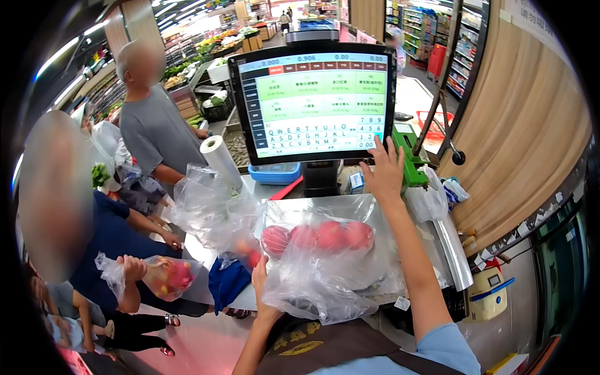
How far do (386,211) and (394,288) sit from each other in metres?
0.226

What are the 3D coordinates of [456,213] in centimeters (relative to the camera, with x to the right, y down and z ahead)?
(64.2, 8.7, 63.2)

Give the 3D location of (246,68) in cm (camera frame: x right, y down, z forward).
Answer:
(-12.2, -25.1, 31.5)

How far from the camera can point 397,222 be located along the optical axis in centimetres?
37.3

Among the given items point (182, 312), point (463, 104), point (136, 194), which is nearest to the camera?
point (463, 104)

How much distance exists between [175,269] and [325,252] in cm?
44.7

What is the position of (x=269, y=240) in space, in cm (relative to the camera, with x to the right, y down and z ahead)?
(-8.9, 11.4, 44.9)

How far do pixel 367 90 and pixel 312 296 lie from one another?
0.410 meters

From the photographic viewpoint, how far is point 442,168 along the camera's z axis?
70.9cm

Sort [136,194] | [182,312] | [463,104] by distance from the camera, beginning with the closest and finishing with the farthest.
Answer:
[463,104]
[182,312]
[136,194]

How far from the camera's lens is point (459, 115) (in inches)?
20.69

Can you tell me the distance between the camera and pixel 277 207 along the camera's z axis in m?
0.596

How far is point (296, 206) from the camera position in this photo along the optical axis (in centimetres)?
59.5

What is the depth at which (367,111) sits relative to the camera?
38.0cm

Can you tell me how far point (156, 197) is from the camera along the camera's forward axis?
1399mm

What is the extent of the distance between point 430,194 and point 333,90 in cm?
56.1

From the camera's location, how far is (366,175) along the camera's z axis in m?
0.427

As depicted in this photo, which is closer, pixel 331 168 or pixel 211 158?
pixel 331 168

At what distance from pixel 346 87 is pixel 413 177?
0.284 meters

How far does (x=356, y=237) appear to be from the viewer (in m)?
0.428

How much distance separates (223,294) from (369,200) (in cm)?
57.8
